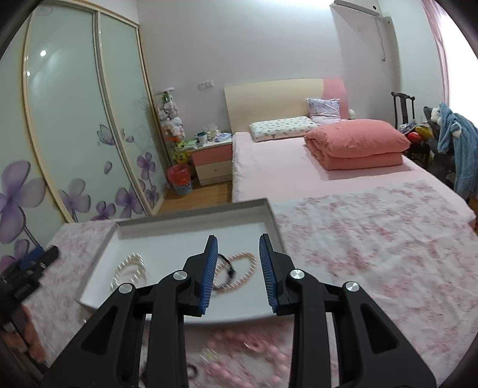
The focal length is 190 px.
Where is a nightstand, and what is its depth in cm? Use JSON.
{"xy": [213, 158], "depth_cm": 192.2}
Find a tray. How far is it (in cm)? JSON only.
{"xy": [165, 240], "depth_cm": 31.6}
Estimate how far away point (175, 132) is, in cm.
190.6
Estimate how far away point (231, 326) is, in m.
0.158
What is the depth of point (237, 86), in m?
1.806
